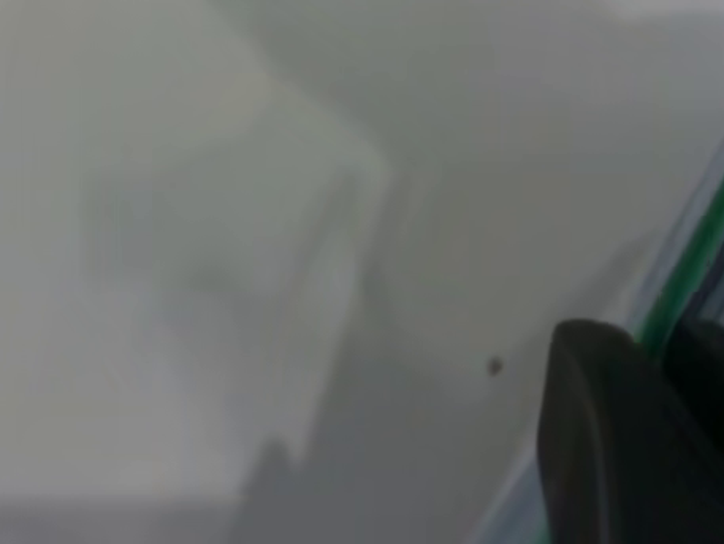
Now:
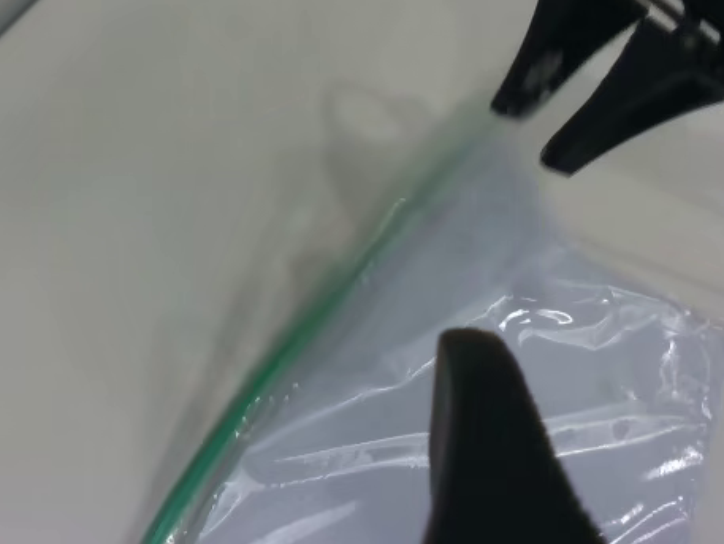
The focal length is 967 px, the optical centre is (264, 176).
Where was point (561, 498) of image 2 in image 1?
on the gripper
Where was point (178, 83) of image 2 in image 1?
out of view
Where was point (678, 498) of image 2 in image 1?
out of view
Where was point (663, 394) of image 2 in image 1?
out of view
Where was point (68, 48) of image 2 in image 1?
out of view
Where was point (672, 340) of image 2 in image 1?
out of view
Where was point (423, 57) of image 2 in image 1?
out of view
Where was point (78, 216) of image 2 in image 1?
out of view
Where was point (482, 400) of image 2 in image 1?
on the gripper
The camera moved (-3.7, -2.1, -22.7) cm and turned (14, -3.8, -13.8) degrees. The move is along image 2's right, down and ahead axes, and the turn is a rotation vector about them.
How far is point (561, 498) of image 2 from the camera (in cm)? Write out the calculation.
Match in image 1: it moves with the camera, so can't triangulate
Depth ≈ 8.7 cm
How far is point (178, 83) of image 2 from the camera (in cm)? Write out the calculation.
Match in image 1: out of view, so can't triangulate
Depth ≈ 55.1 cm
